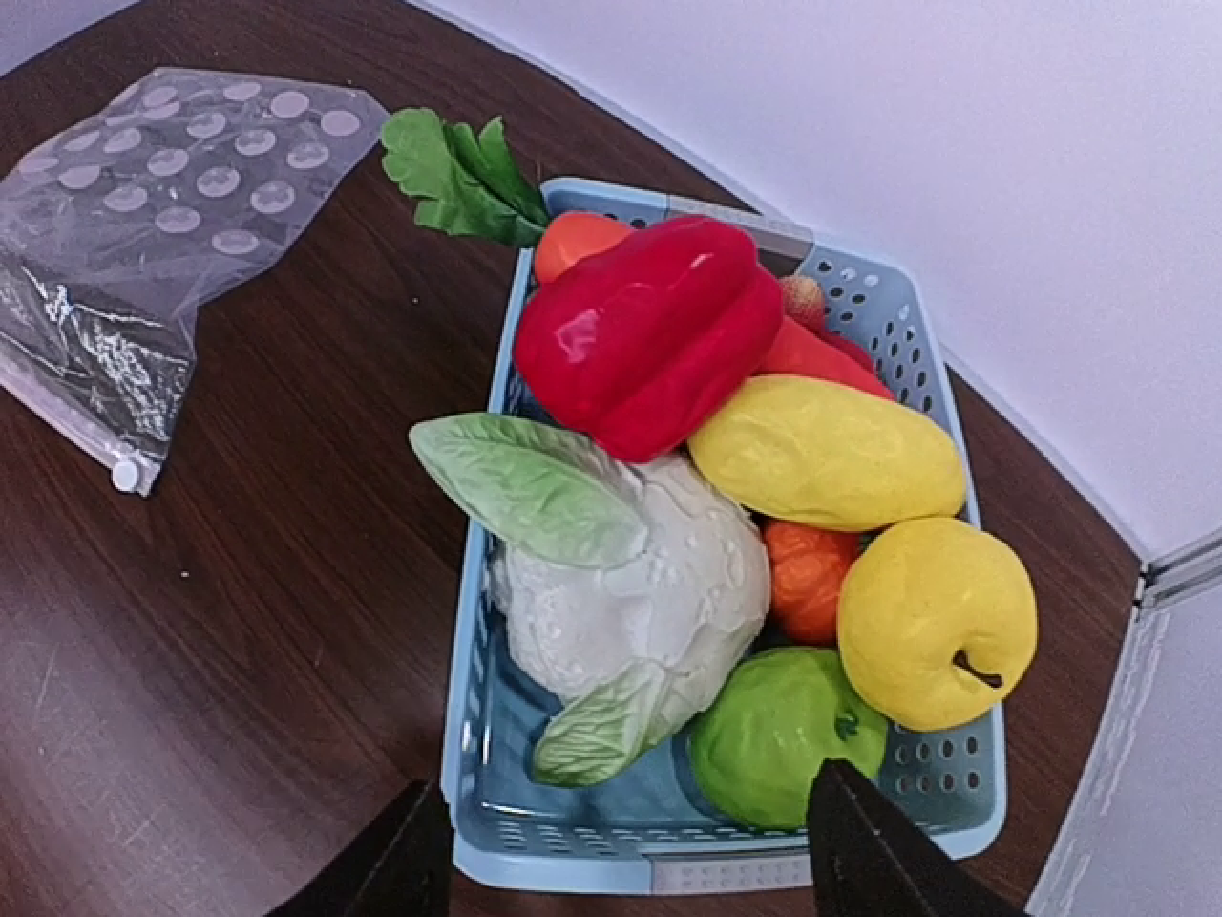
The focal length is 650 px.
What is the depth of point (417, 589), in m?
0.276
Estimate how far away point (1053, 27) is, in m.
0.255
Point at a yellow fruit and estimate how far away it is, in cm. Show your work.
Location: (816, 453)
Edges: (814, 526), (846, 386)
Size in pixels = sqrt((846 - 814)**2 + (526 - 386)**2) = 144 px
Actual size ~ 5.4 cm
Distance = focal length * actual size / size in pixels = 650 * 5.4 / 144 = 24.4 cm
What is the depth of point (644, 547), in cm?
21.6
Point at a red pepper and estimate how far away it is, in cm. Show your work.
Location: (638, 342)
Edges: (547, 409), (757, 264)
Size in pixels = sqrt((757 - 547)**2 + (409 - 264)**2) = 255 px
Actual size ~ 8.5 cm
Distance = focal length * actual size / size in pixels = 650 * 8.5 / 255 = 21.7 cm
